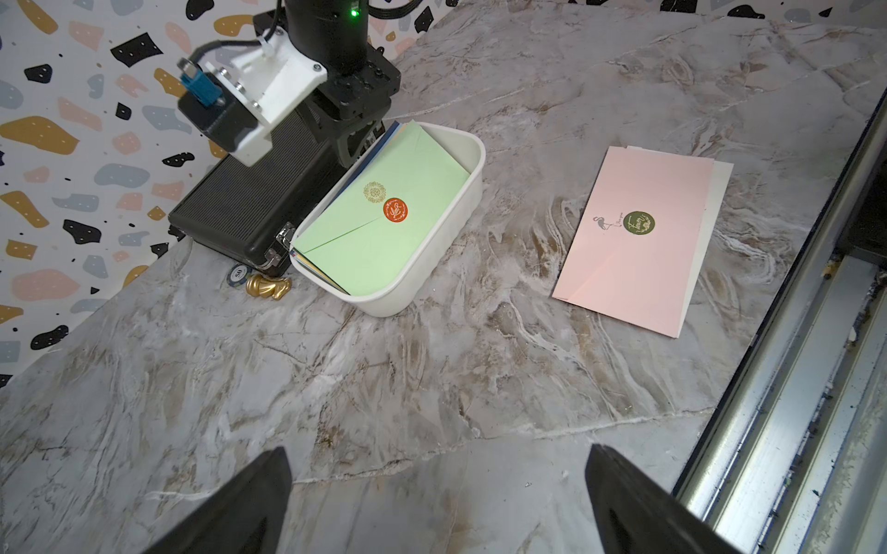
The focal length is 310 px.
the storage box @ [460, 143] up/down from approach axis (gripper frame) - 6.4 cm up
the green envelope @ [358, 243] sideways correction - 8.9 cm left
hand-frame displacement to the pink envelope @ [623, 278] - 18.8 cm right, then 4.5 cm down, then 22.2 cm forward
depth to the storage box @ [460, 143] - 39.3 cm
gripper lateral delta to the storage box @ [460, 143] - 2.9 cm right
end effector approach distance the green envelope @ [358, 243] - 27.3 cm
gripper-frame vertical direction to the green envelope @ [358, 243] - down
